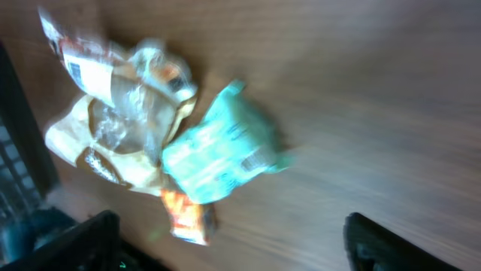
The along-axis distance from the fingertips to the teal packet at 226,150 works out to 11 cm.
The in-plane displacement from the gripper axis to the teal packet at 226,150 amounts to 1 cm left and 3 cm down.
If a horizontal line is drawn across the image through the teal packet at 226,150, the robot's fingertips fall below it.
